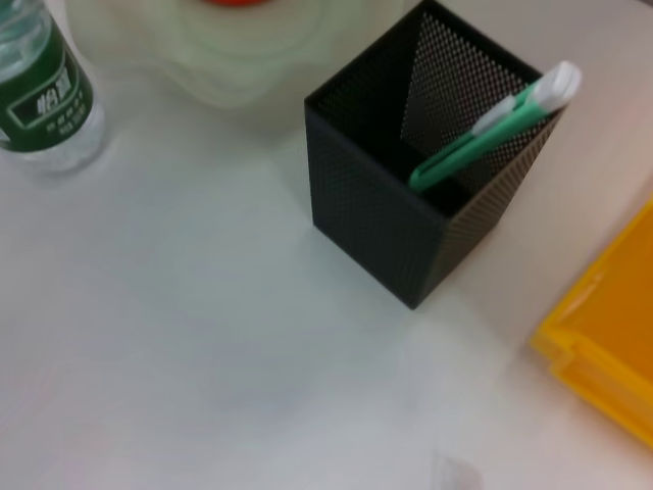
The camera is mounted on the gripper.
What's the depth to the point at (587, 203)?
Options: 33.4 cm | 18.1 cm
33.4 cm
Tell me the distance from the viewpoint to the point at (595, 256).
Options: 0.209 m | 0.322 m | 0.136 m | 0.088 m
0.322 m
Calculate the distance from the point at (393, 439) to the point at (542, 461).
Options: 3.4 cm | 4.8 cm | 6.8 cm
6.8 cm
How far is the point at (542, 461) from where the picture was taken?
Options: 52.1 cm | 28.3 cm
28.3 cm
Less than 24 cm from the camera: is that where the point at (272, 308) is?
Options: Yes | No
No
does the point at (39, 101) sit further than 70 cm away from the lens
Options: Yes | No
No
